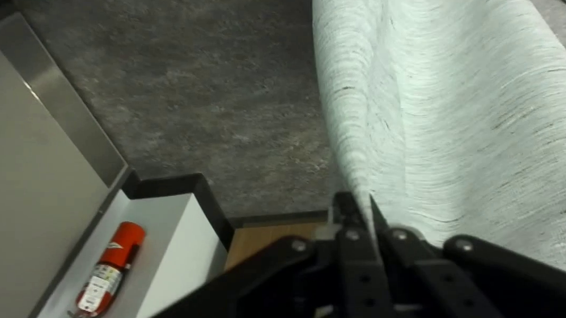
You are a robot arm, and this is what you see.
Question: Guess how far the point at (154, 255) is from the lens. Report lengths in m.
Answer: 1.912

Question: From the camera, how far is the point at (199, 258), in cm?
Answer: 218.8

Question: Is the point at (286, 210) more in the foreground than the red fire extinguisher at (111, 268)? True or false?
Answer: false

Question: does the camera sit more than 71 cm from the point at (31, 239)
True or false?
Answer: true

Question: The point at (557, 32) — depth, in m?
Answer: 1.323

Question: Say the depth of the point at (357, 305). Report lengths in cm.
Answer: 8.7

